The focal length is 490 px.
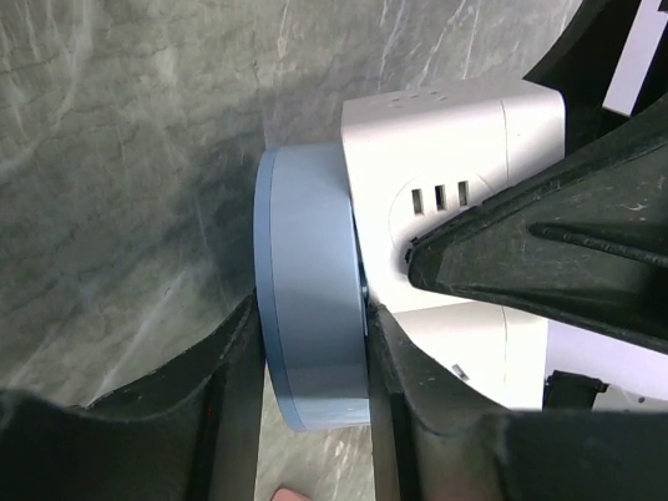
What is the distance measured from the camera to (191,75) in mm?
163

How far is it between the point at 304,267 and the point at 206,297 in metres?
0.077

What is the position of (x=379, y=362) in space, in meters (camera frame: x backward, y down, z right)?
(-0.108, 0.025, 0.010)

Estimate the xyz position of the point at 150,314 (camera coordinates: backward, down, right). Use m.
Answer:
(-0.175, 0.023, -0.066)

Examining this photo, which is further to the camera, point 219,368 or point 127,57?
point 127,57

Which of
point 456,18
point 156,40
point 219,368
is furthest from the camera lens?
point 456,18

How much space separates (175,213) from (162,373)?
0.095 meters

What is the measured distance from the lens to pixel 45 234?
0.138m

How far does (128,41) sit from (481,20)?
26.8 centimetres

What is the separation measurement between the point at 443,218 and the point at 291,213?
0.042 m

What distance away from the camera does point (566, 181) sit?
12.1 cm

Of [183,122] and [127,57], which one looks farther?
[183,122]

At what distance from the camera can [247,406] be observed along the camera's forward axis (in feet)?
0.371

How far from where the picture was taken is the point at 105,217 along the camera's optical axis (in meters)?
0.152

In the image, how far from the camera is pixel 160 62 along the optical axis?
6.01 inches

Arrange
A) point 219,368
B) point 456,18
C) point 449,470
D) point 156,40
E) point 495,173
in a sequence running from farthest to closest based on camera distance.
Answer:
point 456,18 → point 156,40 → point 495,173 → point 219,368 → point 449,470

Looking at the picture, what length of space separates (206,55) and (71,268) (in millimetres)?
82

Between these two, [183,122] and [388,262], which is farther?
[183,122]

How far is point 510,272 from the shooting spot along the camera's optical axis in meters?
0.133

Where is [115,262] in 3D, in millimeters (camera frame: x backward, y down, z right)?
(-158, 4, -71)

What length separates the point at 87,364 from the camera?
16.0 centimetres

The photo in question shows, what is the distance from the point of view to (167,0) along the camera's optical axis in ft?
0.488

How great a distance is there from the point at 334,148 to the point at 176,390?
0.309ft
